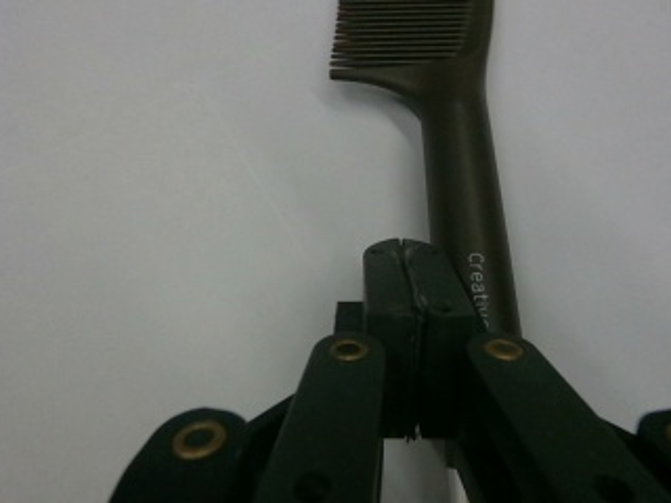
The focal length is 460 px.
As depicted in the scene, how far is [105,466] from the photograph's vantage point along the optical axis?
4.21 inches

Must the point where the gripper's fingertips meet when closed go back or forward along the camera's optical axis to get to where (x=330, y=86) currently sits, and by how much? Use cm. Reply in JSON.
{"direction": "forward", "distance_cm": 3.1}

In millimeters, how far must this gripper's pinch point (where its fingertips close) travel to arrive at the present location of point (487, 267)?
27

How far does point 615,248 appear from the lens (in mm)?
120

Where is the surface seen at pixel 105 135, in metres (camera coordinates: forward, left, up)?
(0.139, 0.068, 0.035)

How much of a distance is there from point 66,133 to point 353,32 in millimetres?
90

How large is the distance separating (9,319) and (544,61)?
172 mm

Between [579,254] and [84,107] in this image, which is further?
[84,107]

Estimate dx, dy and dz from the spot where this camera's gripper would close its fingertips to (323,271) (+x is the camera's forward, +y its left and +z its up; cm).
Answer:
(1.0, 1.8, 0.3)

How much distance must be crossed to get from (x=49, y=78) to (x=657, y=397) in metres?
0.20

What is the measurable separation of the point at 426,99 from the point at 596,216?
2.36 inches

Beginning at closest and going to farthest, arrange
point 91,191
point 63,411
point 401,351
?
1. point 401,351
2. point 63,411
3. point 91,191

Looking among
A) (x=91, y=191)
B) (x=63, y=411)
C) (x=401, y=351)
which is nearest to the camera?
(x=401, y=351)

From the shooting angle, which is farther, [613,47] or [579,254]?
[613,47]

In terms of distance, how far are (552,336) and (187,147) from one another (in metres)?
0.11

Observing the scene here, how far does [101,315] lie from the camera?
0.393 feet

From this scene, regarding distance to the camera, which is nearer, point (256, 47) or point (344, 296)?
point (344, 296)

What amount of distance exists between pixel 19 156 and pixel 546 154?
0.15 m

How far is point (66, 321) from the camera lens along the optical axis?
4.70 inches

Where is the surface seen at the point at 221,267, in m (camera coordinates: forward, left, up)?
(0.123, 0.030, -0.004)

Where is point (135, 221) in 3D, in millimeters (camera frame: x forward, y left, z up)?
(128, 55, 8)

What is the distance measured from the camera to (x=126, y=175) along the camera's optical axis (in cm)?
13.4

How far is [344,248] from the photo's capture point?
0.12 meters

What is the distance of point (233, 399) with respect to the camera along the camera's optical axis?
111 mm

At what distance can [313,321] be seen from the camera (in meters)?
0.12

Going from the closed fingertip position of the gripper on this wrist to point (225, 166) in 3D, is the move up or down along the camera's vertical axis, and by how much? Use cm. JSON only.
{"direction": "up", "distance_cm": 3.3}

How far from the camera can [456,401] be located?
7.8 centimetres
